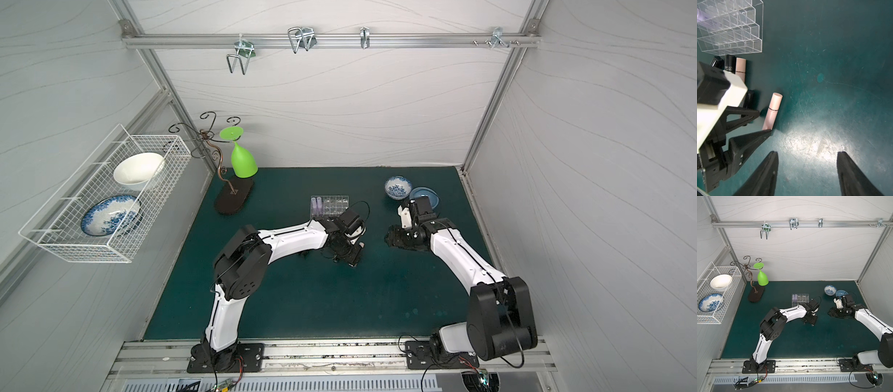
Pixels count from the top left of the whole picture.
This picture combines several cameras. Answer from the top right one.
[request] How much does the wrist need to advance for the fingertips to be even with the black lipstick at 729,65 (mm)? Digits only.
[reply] 189
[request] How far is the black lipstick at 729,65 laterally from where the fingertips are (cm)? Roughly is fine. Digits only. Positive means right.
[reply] -17
